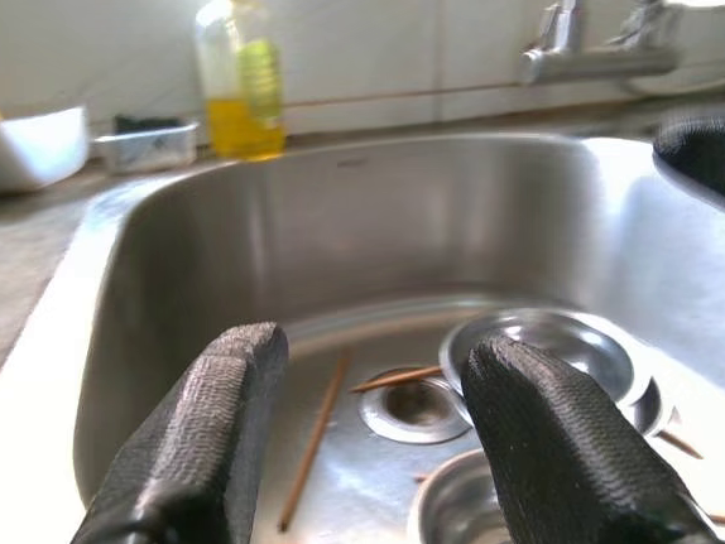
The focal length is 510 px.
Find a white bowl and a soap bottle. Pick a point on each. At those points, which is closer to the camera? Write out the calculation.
White bowl: pixel (15, 155), depth ≈ 37.9 cm
Soap bottle: pixel (238, 54), depth ≈ 44.1 cm
Compare the depths: 37.9 < 44.1
Closer to the camera: white bowl
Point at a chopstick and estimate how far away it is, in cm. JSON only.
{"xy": [341, 367], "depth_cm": 51.4}
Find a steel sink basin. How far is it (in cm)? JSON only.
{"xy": [369, 246], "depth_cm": 54.9}
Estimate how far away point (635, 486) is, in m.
0.059
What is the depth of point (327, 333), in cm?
54.3
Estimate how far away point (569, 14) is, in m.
0.465
